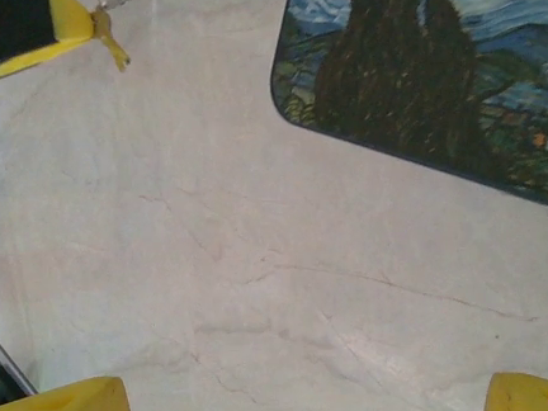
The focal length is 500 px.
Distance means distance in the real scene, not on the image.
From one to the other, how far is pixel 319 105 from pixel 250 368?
0.596 ft

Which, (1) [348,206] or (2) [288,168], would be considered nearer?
(1) [348,206]

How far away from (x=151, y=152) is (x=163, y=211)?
4.0 centimetres

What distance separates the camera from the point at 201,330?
308mm

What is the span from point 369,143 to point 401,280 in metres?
0.097

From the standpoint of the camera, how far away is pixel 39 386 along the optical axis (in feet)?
1.519

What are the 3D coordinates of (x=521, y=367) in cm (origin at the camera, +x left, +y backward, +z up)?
(-9.5, -18.4, -6.2)

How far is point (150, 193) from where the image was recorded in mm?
337

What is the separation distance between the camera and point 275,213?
264 millimetres

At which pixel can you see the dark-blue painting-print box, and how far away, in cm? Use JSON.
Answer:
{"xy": [506, 47], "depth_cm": 11.3}

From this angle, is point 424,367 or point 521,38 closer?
point 521,38

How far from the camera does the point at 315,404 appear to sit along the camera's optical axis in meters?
0.251

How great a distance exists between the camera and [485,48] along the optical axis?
0.382ft

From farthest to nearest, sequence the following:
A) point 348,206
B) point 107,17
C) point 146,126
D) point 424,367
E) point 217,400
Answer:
point 107,17 > point 146,126 > point 217,400 > point 348,206 > point 424,367

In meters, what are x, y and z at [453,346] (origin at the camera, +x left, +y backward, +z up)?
(-0.075, -0.202, -0.059)

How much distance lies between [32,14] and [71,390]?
0.776 feet

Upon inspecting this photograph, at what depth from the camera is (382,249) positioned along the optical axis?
0.729ft

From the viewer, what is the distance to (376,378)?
22.7 centimetres
